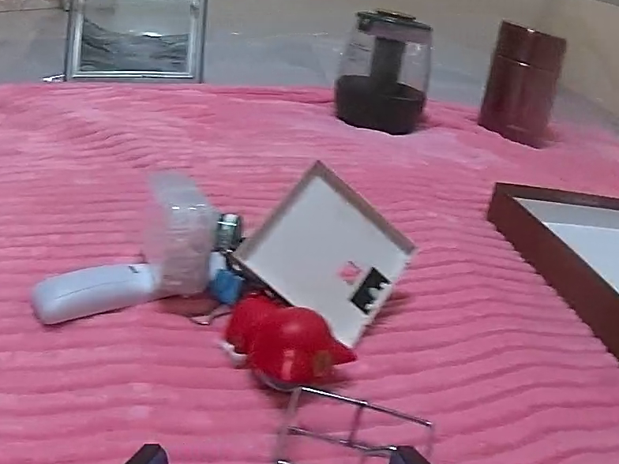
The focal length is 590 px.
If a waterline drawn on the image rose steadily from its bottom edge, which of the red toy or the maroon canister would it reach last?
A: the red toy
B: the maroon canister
B: the maroon canister

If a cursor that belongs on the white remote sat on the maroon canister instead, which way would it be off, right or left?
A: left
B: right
B: right

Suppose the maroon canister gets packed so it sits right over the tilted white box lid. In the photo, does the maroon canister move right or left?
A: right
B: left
B: left

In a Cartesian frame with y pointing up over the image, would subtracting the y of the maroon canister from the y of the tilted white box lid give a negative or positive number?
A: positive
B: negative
B: negative

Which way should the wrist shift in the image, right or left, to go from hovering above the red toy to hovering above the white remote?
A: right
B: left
B: left

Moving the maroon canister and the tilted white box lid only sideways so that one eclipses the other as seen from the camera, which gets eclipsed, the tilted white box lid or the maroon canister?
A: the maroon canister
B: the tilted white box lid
A: the maroon canister

